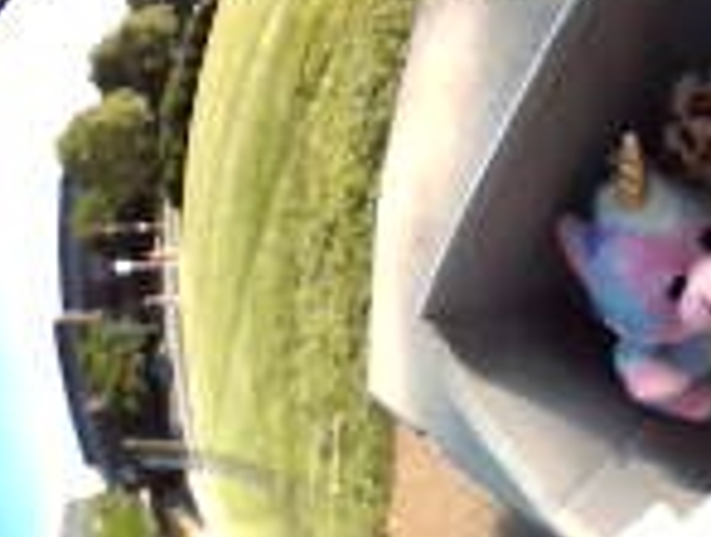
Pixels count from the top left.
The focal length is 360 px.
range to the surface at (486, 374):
17.0 centimetres
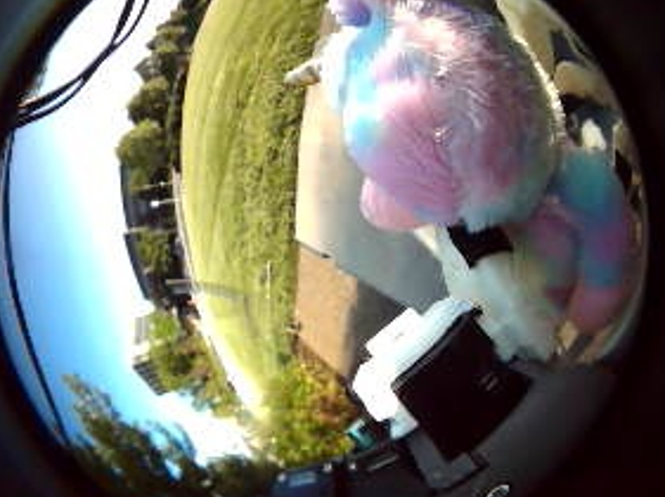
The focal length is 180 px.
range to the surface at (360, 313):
119.9 centimetres
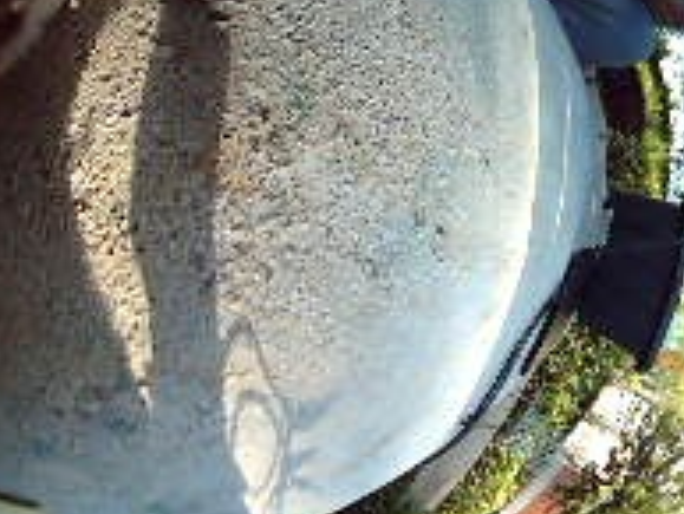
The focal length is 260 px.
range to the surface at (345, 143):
8.5 centimetres
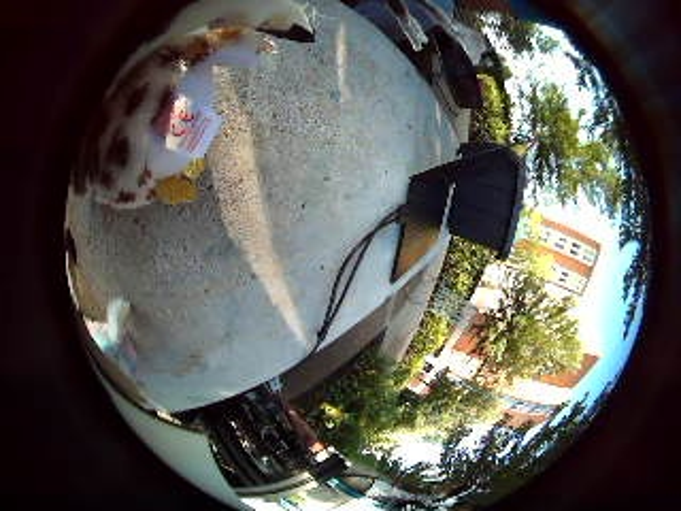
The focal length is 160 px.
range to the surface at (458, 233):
67.4 centimetres
